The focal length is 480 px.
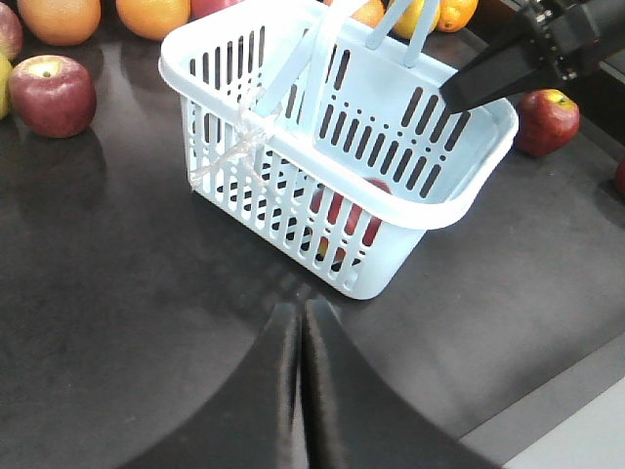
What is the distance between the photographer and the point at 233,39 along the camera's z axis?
0.453 m

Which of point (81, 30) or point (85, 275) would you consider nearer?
point (85, 275)

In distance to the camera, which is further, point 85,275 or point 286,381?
point 85,275

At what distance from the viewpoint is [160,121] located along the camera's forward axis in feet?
1.842

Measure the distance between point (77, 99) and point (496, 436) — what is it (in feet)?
1.529

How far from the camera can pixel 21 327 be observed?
37.6 cm

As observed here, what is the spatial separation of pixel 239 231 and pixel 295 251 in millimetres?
67

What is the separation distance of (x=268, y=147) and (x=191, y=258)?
0.151 meters

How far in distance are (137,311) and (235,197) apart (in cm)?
15.3

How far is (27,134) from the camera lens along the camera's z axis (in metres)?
0.512

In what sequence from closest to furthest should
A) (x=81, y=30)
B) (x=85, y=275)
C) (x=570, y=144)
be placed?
(x=85, y=275) < (x=81, y=30) < (x=570, y=144)

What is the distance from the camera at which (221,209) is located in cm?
48.6

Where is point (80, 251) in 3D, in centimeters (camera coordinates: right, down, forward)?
(-18.5, 3.1, 42.9)

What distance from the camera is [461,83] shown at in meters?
0.325

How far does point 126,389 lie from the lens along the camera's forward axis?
0.358m

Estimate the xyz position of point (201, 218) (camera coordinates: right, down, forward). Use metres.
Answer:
(-0.088, 0.002, 0.475)

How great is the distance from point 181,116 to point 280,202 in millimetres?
227

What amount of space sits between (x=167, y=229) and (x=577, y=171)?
0.529 meters

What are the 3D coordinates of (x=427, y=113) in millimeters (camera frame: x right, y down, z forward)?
(155, -116, 543)

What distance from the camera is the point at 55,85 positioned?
0.475 meters

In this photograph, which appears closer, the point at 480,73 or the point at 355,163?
the point at 480,73

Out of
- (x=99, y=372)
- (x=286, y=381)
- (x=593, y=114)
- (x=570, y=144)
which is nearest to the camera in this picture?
(x=286, y=381)

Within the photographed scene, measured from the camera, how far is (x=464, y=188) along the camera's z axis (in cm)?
34.7
